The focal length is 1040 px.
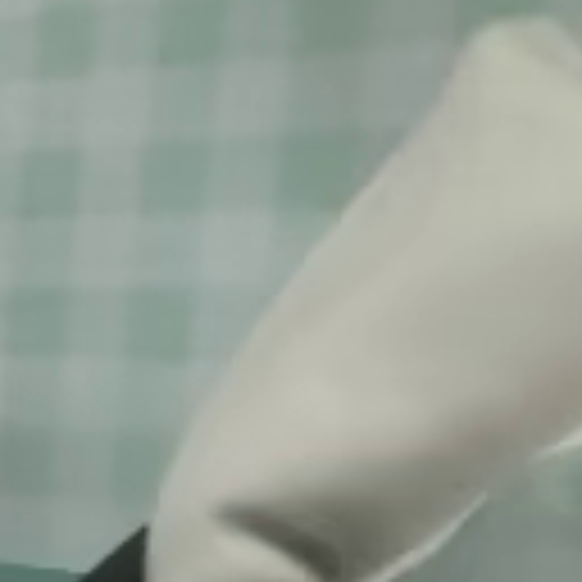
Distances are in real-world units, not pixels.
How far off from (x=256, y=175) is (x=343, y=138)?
0.048 metres

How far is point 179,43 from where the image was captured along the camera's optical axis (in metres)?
0.559

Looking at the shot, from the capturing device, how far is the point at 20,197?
58.9cm

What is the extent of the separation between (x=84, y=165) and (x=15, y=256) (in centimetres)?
6.7

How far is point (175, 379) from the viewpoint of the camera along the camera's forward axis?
0.554m

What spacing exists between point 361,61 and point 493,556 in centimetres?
24.6

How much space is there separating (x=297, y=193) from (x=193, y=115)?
7.3 centimetres

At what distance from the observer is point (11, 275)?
590mm

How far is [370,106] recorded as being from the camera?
522mm

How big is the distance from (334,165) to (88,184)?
0.141m

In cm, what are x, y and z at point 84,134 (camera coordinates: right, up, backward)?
(-11.5, 8.8, -57.6)

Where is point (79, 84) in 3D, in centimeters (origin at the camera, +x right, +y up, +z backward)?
(-11.8, 11.6, -57.9)

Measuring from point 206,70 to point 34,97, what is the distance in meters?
0.108

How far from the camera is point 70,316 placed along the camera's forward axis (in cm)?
57.6

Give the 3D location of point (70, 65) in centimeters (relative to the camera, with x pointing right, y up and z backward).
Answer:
(-12.3, 12.6, -58.2)

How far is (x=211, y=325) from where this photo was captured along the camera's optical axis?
1.797 ft

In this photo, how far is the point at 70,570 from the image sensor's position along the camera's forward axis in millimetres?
566

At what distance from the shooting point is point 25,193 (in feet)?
1.929
